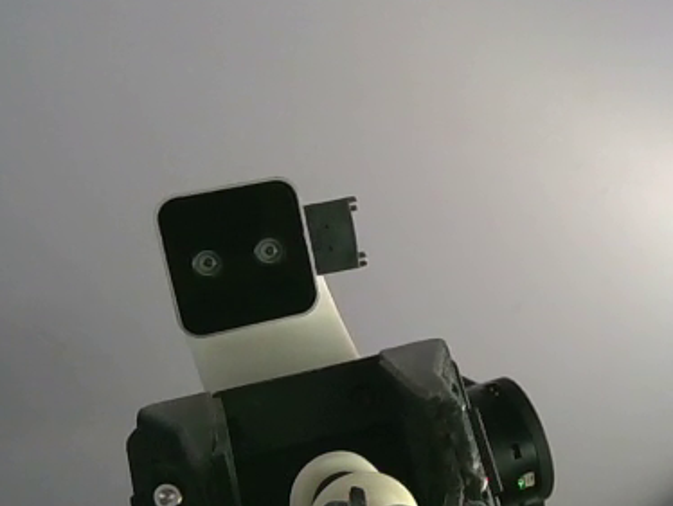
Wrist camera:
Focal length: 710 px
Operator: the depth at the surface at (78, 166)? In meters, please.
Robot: Roughly 0.645m from the viewpoint.
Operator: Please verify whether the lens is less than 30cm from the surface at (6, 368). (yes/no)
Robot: No
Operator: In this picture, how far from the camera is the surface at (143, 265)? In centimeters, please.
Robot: 65.2cm, roughly.
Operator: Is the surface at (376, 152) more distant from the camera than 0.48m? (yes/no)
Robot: Yes
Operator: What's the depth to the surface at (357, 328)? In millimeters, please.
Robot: Somewhere near 652mm.
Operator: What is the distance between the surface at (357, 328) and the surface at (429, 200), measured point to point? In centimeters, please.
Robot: Looks like 13.5cm.
